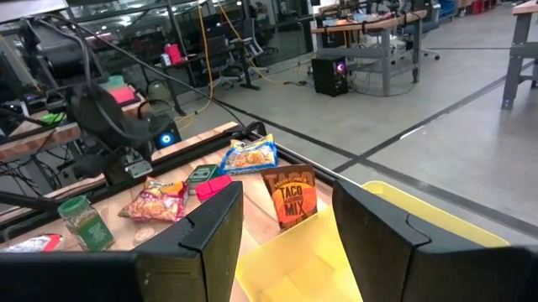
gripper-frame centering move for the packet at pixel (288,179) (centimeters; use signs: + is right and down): [2, 13]
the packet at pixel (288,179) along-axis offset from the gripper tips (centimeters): 27
